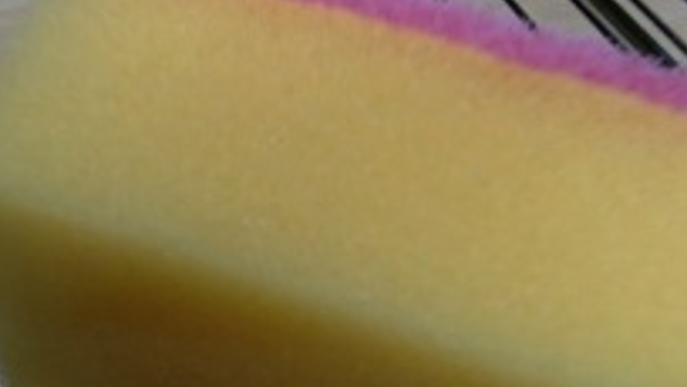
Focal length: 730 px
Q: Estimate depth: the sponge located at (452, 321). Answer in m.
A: About 0.045 meters.
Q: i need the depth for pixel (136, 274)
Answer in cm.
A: About 4.5 centimeters.
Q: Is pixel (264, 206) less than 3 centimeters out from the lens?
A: No.
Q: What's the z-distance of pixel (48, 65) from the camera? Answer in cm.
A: About 5.0 centimeters.
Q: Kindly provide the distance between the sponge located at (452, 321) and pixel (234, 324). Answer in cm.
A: About 1.4 centimeters.
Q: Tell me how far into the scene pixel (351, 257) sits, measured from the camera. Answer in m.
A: About 0.046 meters.
